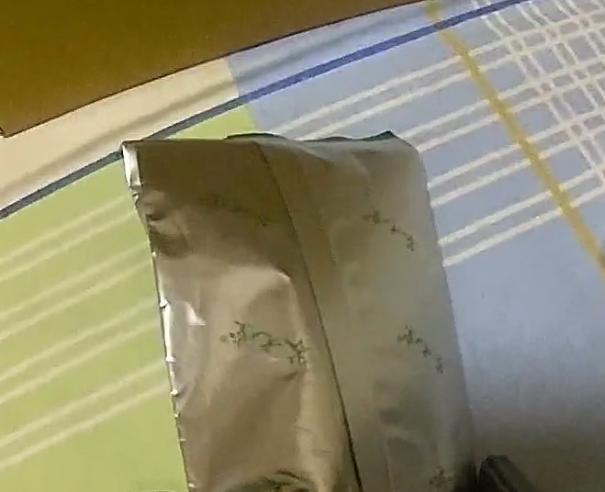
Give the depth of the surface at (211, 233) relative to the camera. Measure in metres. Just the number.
0.125
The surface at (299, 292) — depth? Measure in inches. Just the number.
4.9
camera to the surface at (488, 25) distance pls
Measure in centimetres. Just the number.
21.3
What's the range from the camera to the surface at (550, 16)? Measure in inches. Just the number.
8.4
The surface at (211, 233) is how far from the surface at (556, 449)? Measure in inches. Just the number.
4.1
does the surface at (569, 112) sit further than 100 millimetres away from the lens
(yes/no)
Yes
